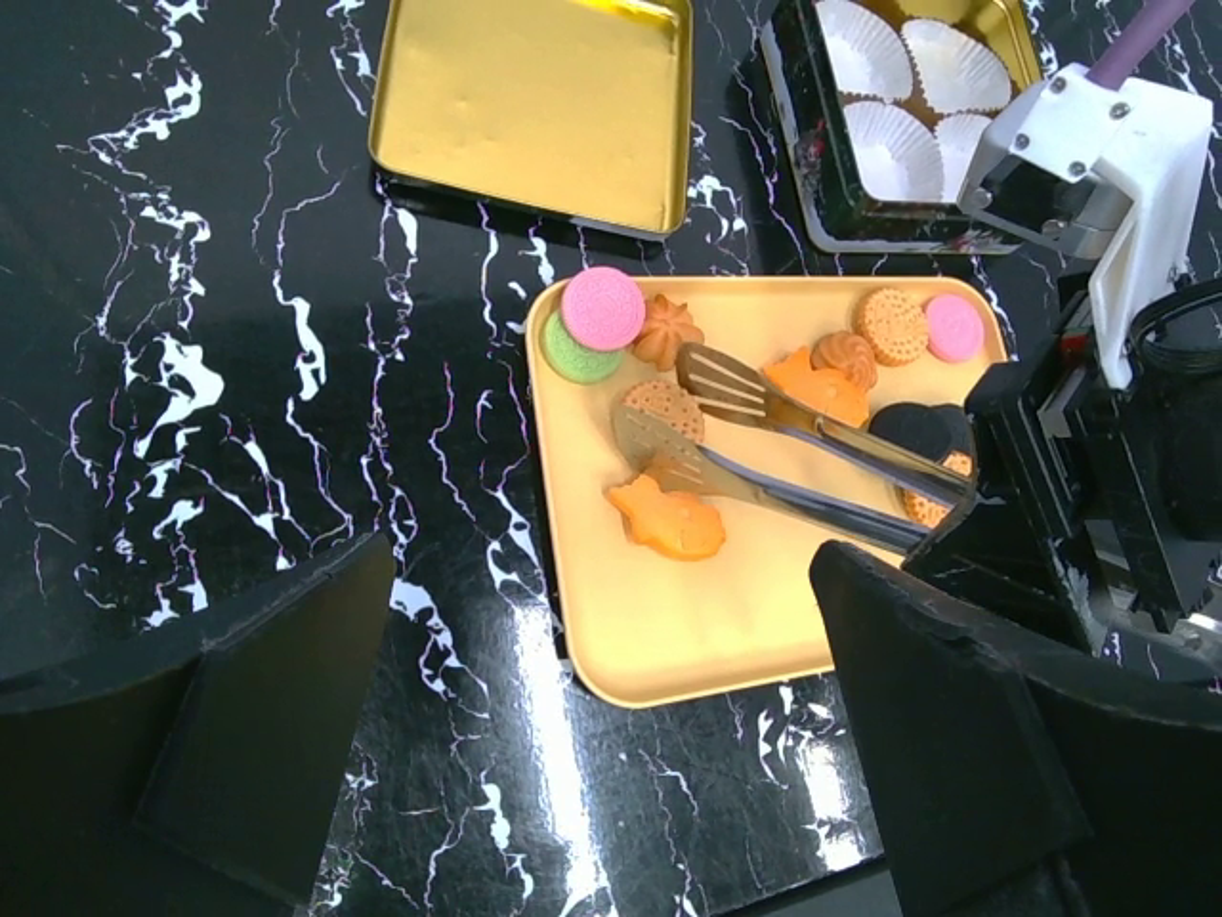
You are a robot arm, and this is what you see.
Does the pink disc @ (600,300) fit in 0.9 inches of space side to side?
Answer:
no
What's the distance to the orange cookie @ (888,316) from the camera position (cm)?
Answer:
about 44.8 centimetres
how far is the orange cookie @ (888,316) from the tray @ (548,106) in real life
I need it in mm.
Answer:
about 236 millimetres
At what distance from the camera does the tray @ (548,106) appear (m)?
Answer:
about 0.428 metres
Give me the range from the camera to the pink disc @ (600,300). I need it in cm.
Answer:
about 38.6 centimetres
